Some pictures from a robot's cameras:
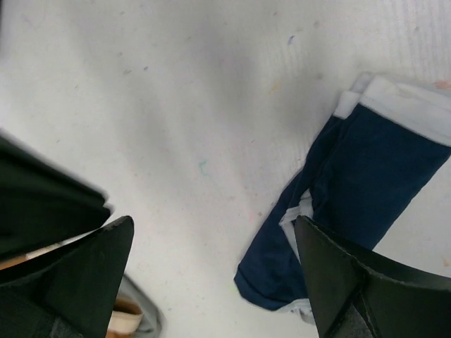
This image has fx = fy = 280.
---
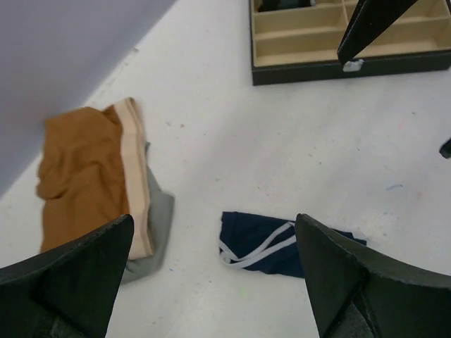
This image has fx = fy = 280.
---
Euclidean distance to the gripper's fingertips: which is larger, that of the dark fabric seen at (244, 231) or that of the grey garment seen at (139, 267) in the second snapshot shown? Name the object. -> The grey garment
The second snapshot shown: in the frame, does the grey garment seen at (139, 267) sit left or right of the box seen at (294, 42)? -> Left
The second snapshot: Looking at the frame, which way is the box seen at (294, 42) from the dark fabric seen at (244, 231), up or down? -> Up
